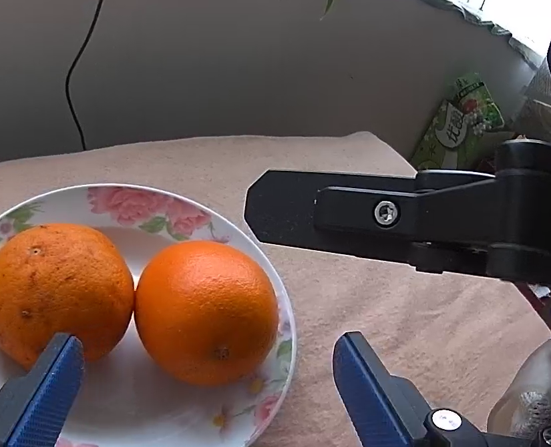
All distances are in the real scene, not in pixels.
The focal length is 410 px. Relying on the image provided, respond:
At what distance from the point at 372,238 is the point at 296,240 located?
20 millimetres

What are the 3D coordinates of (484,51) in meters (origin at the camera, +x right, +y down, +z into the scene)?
(0.450, -0.352, 0.728)

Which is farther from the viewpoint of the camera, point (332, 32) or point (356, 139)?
point (332, 32)

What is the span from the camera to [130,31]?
37.6 centimetres

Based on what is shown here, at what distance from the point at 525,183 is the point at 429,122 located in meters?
0.835

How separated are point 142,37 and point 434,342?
39.5cm

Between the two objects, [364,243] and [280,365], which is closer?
[364,243]

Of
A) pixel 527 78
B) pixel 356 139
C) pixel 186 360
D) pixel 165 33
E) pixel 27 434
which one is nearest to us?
pixel 27 434

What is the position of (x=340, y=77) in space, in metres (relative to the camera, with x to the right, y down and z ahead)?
(0.102, -0.218, 0.589)

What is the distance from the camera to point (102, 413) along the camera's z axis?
160 mm

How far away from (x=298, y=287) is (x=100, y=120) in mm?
308

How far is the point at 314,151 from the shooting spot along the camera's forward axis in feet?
1.331

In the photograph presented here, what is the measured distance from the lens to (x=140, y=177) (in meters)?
0.297

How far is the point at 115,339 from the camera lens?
0.160 m

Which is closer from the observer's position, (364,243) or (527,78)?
(364,243)

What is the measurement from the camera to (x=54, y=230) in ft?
0.537

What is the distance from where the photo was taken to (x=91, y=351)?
5.94 inches

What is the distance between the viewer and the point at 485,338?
0.286 meters

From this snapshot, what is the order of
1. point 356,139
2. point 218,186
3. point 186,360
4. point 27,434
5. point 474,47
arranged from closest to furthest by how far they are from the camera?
point 27,434 < point 186,360 < point 218,186 < point 356,139 < point 474,47

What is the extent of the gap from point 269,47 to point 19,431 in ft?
1.643

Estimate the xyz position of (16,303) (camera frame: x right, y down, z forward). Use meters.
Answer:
(-0.101, 0.032, 0.137)

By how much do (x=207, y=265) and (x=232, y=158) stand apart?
20.1 centimetres

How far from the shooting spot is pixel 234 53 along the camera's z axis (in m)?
0.465
